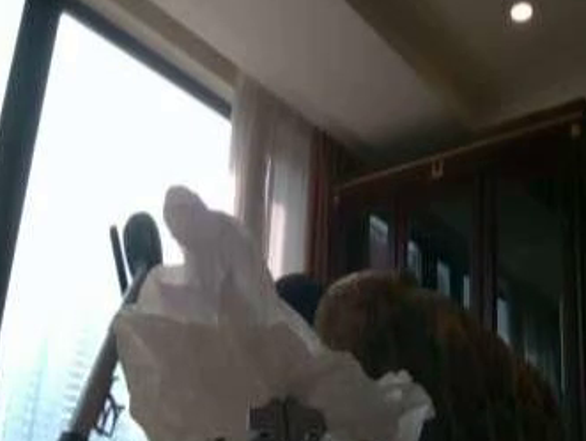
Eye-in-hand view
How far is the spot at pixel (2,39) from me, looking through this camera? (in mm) 2730 mm
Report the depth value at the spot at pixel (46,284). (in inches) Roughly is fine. 109 in
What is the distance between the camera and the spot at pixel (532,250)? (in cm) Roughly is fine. 286 cm
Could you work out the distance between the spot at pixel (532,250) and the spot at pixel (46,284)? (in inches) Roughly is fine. 93 in
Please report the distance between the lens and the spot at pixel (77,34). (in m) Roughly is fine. 3.08 m
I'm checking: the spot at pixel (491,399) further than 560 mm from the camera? yes
